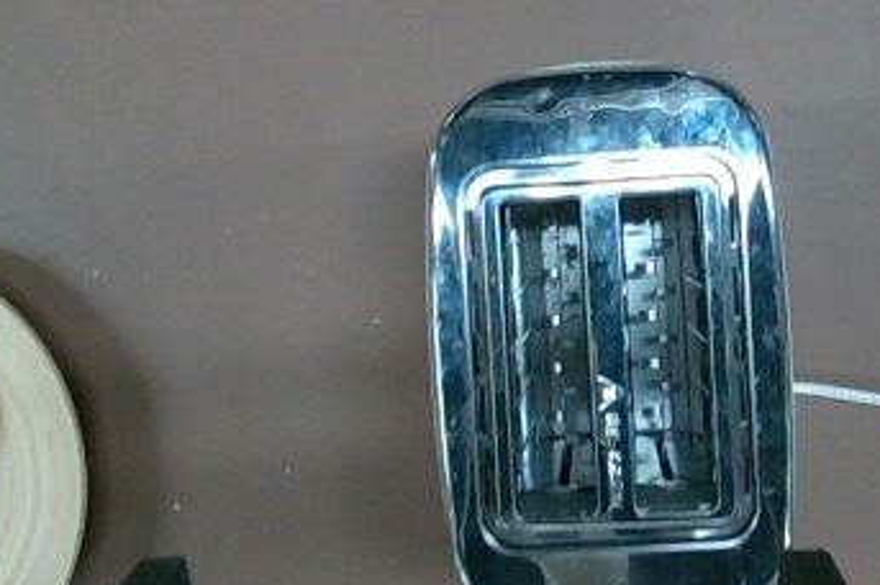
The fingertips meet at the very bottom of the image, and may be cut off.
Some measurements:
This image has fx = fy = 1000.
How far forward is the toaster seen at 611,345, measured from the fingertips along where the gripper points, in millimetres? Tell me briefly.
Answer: 261 mm ahead.
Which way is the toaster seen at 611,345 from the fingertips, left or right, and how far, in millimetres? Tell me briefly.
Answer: Maybe 39 mm to the right.
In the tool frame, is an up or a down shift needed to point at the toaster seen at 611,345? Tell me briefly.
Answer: The gripper should go down.
